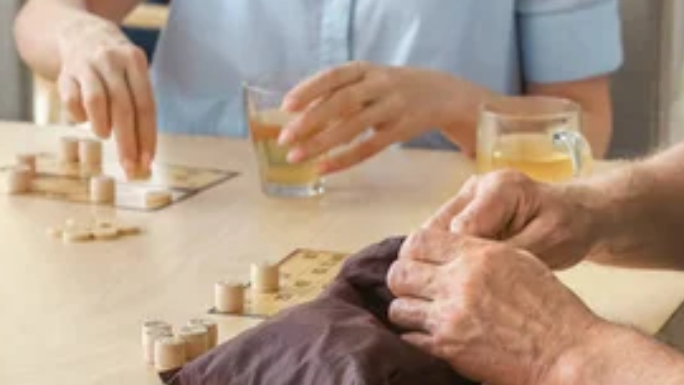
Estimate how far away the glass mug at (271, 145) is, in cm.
212.5
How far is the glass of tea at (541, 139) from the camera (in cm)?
204.3
